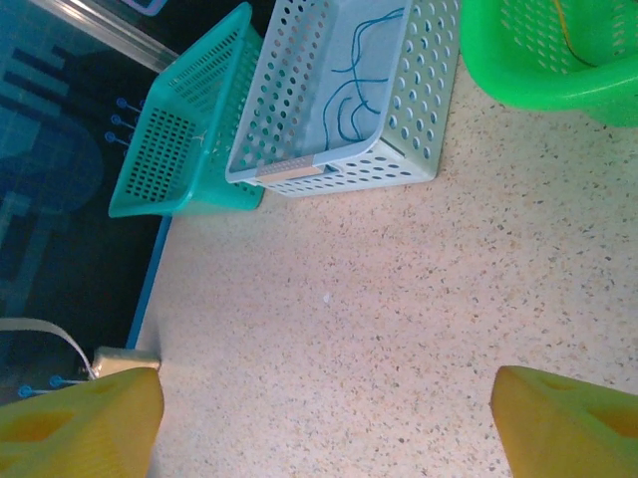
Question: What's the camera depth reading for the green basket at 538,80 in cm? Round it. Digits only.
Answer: 17

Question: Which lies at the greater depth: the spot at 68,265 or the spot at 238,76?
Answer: spot at 68,265

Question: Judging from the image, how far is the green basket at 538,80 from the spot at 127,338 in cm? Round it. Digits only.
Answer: 78

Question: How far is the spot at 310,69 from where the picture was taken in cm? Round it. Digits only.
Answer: 47

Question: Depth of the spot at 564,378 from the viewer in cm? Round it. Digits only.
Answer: 8

